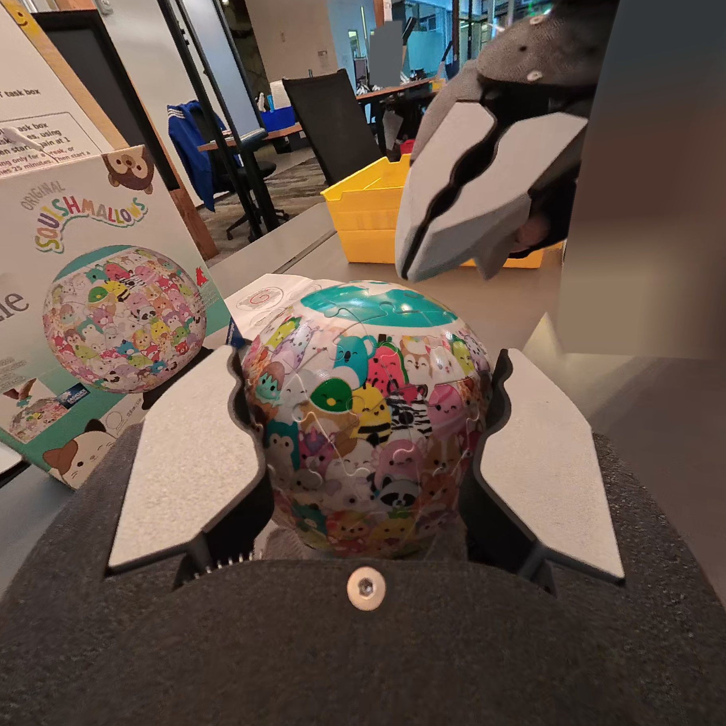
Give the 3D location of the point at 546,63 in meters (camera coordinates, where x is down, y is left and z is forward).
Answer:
(-0.133, -0.082, 0.142)

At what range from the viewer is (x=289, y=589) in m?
0.049

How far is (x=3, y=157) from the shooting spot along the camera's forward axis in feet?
0.884

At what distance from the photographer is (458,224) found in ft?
0.432

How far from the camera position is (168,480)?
70 mm

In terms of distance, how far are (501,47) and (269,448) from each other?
214 millimetres

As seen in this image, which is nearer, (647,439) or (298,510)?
(298,510)

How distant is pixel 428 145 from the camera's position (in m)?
0.154

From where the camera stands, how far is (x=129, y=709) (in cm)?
3.9

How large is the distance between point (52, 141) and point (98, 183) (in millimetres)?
133

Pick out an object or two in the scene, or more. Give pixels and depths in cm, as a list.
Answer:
- puzzle ball (360, 415): 10.3 cm

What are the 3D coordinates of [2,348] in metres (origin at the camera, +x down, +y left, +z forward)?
(-0.009, 0.221, 0.203)

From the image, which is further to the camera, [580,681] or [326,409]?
[326,409]

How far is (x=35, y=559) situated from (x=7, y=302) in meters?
0.226

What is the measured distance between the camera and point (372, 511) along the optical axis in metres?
0.107

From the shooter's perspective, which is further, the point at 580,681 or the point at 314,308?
the point at 314,308

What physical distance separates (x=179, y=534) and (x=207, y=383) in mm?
49

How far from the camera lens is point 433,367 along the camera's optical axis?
110 mm
